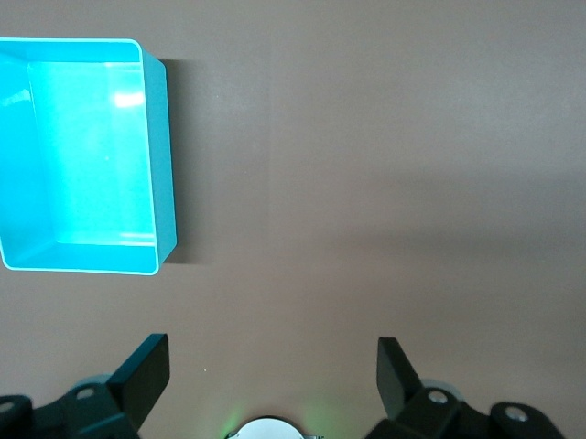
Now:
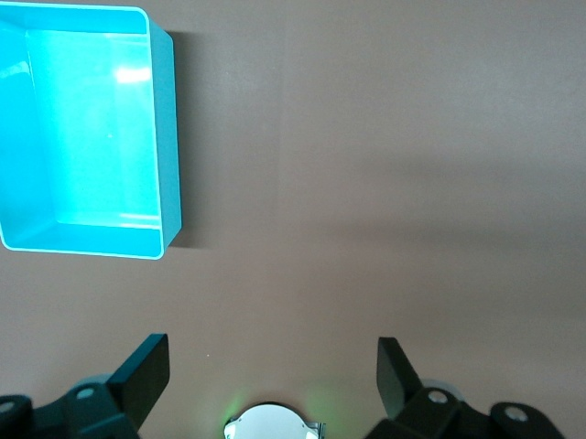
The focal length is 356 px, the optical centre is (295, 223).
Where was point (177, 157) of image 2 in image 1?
[171, 177]
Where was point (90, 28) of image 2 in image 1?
[87, 59]
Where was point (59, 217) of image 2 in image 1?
[58, 237]
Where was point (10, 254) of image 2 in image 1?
[11, 274]
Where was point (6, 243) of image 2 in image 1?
[7, 263]
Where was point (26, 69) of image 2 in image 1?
[27, 97]
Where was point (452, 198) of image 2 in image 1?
[437, 208]
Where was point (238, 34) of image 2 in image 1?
[227, 60]
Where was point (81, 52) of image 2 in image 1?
[80, 81]
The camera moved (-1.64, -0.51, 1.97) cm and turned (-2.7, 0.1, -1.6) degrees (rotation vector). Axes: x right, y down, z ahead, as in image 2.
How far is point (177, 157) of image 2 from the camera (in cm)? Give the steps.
Same point in image 1: (171, 177)
Lens distortion: small
Corrected for the turn = (171, 177) rotated by (2.7, -0.1, 1.6) degrees = (171, 156)
Disparity in x = 171 - 177 = -6 px, too small to triangulate
Depth ≈ 56.1 cm
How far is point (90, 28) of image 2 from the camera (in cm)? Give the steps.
Same point in image 1: (87, 59)
Lens distortion: small
Corrected for the turn = (87, 59) rotated by (2.7, -0.1, 1.6) degrees = (86, 32)
Disparity in x = 86 - 90 = -4 px, too small to triangulate
Depth ≈ 50.6 cm
